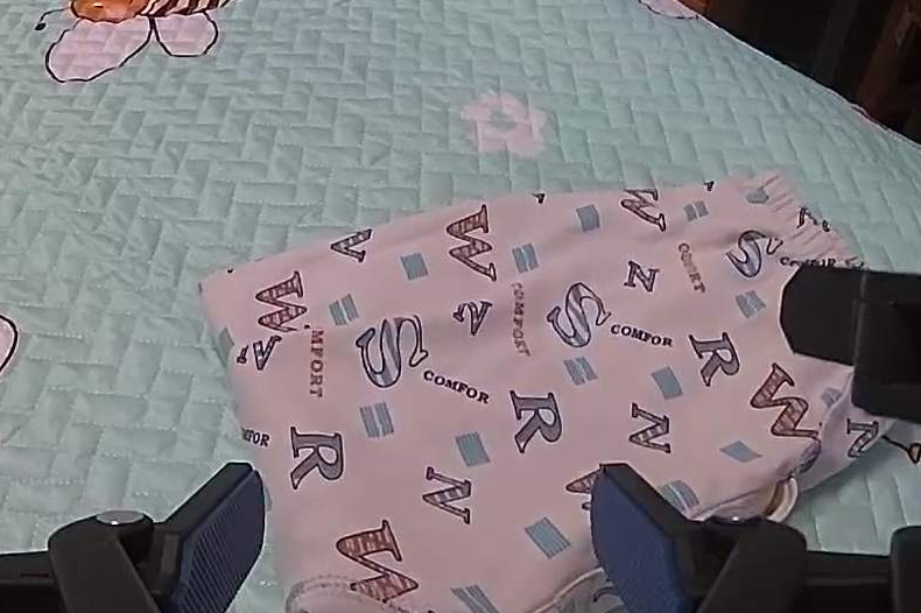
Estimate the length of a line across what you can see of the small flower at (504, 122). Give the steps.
True size: about 4.6 cm
Opposite edges: (461, 118), (547, 127)
Apparent size = sqrt((547 - 461)^2 + (127 - 118)^2) = 86 px
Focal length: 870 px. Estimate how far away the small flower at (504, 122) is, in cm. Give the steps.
Depth = focal length * true size / apparent size = 870 * 4.6 / 86 = 46.5 cm
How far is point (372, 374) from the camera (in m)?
0.304
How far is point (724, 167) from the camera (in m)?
0.440
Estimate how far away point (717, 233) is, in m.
0.356
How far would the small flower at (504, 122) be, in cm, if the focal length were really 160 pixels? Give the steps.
Depth = focal length * true size / apparent size = 160 * 4.6 / 86 = 8.6 cm
